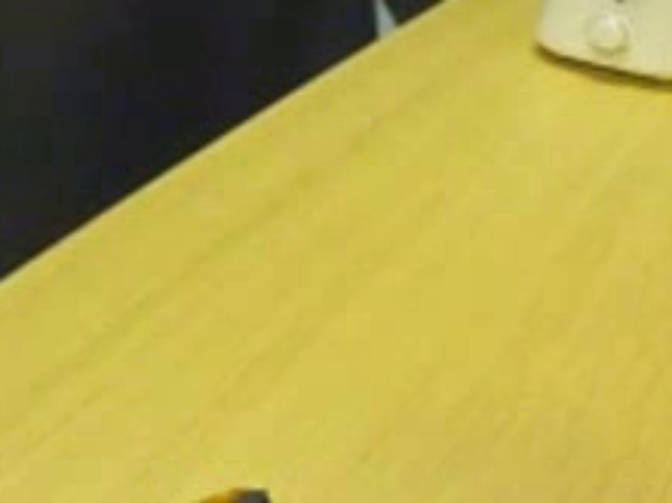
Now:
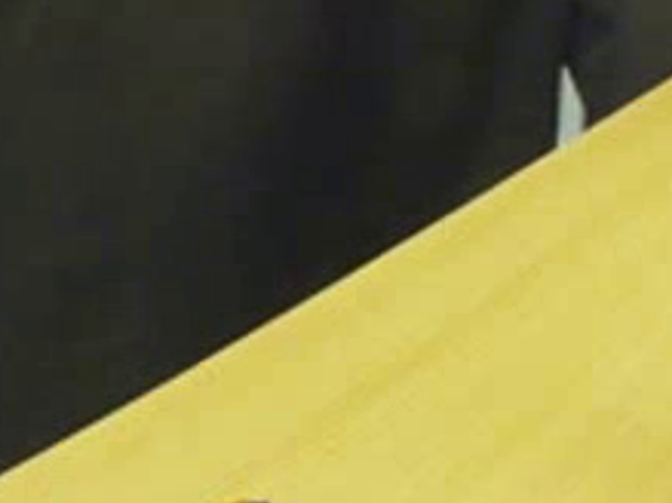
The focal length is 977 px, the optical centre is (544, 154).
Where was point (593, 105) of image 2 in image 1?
[402, 9]
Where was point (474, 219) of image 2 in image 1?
[311, 96]
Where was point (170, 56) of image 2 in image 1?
out of view
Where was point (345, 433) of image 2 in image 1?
[230, 264]
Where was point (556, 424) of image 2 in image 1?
[418, 241]
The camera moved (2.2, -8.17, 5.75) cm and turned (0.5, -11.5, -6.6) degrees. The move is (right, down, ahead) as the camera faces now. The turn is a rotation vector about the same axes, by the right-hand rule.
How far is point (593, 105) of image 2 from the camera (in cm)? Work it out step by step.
In image 1: (402, 9)
Lens distortion: too large to triangulate
Depth by eye ≈ 92.3 cm
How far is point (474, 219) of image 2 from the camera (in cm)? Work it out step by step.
In image 1: (311, 96)
Lens distortion: too large to triangulate
Depth by eye ≈ 54.1 cm
